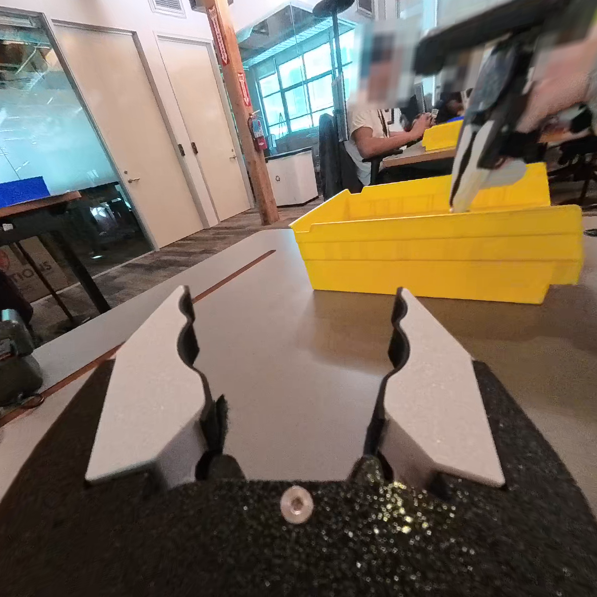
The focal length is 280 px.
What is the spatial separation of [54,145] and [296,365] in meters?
4.086

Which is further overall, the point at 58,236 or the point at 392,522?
the point at 58,236

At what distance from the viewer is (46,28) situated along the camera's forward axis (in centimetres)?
280.6

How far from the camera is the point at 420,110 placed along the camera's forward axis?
9.361ft

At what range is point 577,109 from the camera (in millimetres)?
281

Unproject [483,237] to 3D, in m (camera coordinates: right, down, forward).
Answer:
(0.176, -0.057, 0.273)

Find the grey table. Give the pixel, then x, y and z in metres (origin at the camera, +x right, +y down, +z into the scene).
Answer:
(285, 357), at (-0.015, 0.064, 0.298)

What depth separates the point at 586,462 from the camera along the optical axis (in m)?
0.161

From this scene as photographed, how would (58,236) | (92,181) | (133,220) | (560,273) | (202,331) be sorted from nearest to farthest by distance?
(560,273) < (202,331) < (58,236) < (92,181) < (133,220)

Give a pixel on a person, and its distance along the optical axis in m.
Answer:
(367, 134), 1.766 m

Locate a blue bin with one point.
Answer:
[16, 195]

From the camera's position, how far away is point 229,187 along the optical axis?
4867mm

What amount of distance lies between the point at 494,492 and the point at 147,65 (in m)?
4.981

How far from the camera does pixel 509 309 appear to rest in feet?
0.967

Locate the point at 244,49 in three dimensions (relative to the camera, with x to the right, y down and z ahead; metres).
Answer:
(-0.911, -4.118, 4.826)

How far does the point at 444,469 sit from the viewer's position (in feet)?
0.191

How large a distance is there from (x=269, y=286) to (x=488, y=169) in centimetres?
32.1

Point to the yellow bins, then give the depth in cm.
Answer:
[428,260], 31.2 cm

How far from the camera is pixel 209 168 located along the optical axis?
447.8 centimetres

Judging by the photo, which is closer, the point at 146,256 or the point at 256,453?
the point at 256,453

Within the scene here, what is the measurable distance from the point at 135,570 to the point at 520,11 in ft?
1.350
